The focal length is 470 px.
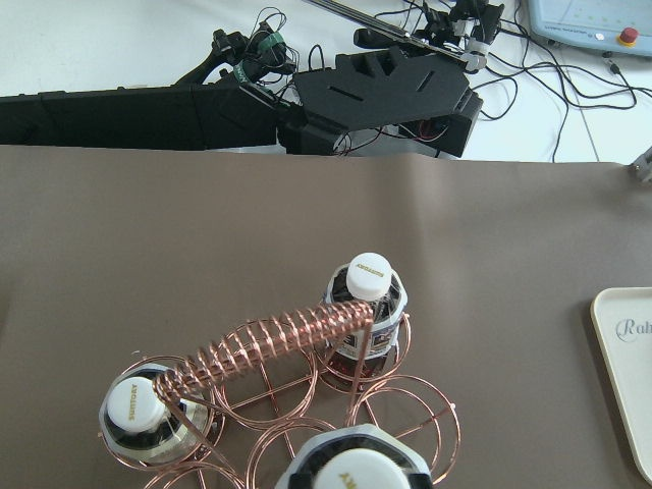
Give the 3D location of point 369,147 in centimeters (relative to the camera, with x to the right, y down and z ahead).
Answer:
(6.5, -15.2, 72.1)

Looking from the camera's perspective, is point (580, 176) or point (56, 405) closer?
point (56, 405)

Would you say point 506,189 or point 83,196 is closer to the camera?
point 83,196

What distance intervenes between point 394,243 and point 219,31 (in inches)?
16.72

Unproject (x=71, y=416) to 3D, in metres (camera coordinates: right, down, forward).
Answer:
(-0.244, 0.162, 0.453)

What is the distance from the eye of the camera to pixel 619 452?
0.475 meters

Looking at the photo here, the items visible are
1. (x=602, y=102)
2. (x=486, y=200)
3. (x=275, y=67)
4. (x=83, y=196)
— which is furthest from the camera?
(x=602, y=102)

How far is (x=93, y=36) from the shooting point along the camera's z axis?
797mm

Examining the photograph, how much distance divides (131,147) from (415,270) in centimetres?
41.6

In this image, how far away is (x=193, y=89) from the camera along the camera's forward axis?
58.2 cm

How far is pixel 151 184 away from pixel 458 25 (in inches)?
19.92

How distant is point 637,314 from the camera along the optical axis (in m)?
0.547

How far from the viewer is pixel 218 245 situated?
1.806ft

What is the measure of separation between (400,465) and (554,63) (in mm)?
911

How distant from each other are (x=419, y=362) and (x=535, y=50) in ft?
2.299

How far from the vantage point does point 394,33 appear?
2.355 feet

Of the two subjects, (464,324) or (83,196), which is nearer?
(464,324)

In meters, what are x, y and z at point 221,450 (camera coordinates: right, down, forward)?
(-0.100, 0.193, 0.450)

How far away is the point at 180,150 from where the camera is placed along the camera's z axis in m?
0.666

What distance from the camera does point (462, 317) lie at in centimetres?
53.2

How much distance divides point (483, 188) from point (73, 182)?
0.513 meters

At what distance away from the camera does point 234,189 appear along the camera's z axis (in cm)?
58.7

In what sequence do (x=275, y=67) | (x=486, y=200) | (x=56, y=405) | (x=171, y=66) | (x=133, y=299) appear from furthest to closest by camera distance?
1. (x=171, y=66)
2. (x=275, y=67)
3. (x=486, y=200)
4. (x=133, y=299)
5. (x=56, y=405)
